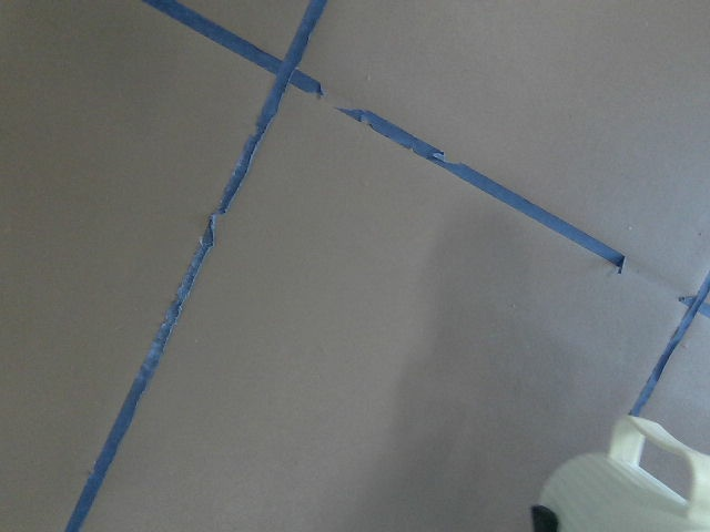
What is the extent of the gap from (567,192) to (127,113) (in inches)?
12.60

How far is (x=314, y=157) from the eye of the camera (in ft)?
1.166

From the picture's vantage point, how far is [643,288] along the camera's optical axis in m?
0.434

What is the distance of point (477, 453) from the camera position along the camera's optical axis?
0.432 metres

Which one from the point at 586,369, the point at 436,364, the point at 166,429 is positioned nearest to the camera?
the point at 166,429

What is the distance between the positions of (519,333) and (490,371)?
0.039 meters

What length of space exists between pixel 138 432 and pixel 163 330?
0.078 m

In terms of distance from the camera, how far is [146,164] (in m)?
0.334

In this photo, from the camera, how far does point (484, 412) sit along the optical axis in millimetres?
426

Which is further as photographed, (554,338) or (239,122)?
(554,338)

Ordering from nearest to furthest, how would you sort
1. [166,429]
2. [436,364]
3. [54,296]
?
[54,296]
[166,429]
[436,364]

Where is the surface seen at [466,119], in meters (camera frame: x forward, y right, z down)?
(0.372, 0.080, -0.108)

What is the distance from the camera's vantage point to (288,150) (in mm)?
351

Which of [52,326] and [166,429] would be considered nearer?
[52,326]

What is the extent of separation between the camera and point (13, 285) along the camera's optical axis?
0.332 metres

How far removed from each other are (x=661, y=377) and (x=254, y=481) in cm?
36.0

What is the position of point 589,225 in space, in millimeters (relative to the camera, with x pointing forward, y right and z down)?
(411, 186, -35)

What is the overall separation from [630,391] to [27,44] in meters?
0.522

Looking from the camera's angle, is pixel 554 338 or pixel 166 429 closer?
pixel 166 429

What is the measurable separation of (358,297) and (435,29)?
0.195 meters

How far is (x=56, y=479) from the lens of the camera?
363mm

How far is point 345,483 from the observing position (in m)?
0.412

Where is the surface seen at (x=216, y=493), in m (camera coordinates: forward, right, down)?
(0.390, -0.105, 0.170)
